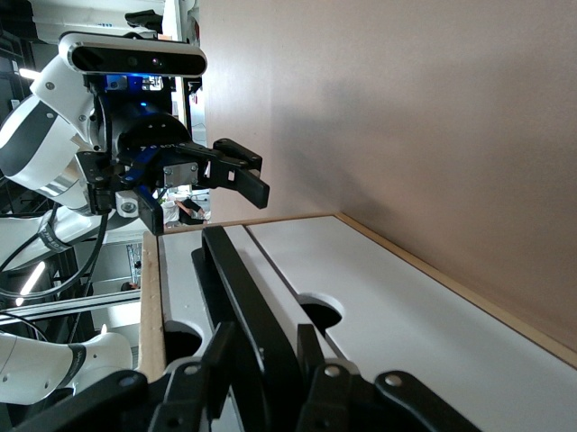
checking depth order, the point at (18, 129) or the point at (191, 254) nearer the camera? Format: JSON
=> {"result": "point at (191, 254)"}
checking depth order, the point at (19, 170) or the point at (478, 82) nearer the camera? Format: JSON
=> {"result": "point at (478, 82)"}
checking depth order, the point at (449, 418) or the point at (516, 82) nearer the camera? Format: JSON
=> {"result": "point at (449, 418)"}
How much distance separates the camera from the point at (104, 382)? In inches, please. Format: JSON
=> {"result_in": 4.3}
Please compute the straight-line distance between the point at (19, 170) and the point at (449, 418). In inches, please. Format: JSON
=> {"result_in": 18.4}
